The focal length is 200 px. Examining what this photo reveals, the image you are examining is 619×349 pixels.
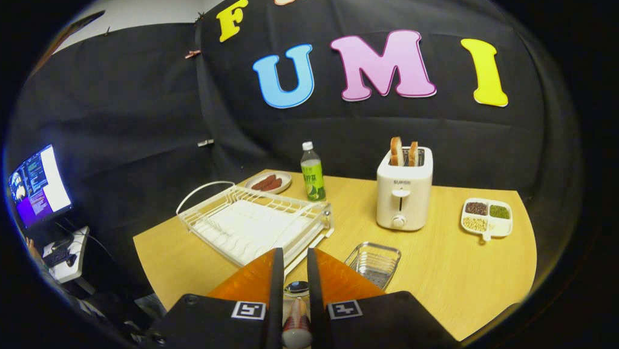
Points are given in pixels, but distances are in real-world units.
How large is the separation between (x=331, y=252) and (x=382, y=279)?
0.14 m

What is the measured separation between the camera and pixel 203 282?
33.2 cm

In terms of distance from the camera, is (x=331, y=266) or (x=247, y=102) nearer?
(x=331, y=266)

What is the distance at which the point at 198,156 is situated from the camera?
1.03m

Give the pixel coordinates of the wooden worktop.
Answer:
[449, 272]

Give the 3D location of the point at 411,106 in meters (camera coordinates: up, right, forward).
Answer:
(0.268, 0.358, 0.588)

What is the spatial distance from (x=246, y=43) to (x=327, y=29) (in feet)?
1.44

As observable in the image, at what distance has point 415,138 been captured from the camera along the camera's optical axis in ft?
2.06

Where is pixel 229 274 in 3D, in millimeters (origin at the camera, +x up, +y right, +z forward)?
(-257, -174, 361)

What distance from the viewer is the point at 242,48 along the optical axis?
776mm

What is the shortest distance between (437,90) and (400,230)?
536 millimetres

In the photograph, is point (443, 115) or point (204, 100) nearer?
point (443, 115)

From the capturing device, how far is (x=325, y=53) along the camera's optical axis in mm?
634

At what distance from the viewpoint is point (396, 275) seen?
296mm

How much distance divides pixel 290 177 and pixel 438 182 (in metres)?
0.59

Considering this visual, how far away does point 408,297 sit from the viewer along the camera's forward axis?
0.06 metres

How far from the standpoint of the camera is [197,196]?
1.03 metres

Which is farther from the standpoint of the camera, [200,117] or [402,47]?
[200,117]
